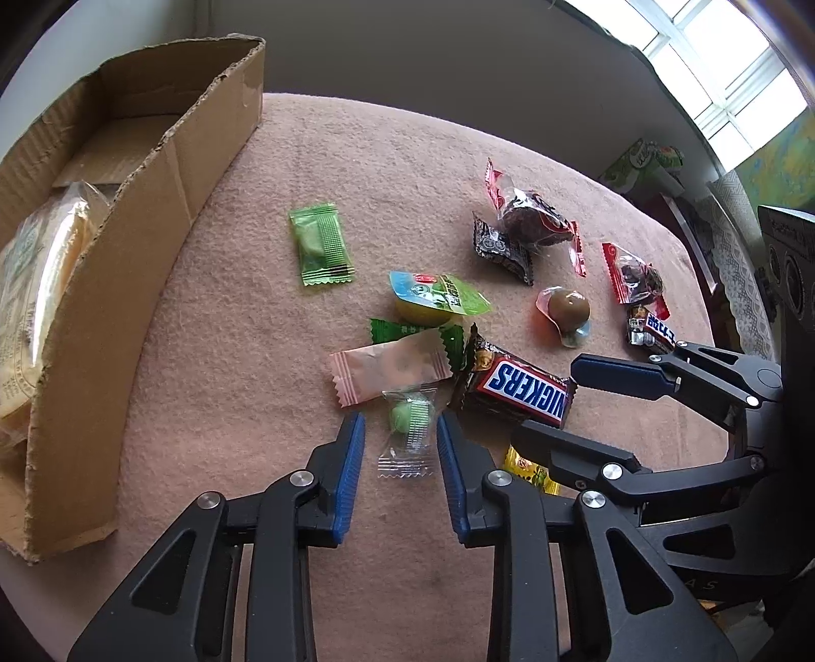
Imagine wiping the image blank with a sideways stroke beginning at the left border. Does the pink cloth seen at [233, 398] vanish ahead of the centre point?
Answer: yes
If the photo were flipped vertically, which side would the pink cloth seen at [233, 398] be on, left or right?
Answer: left
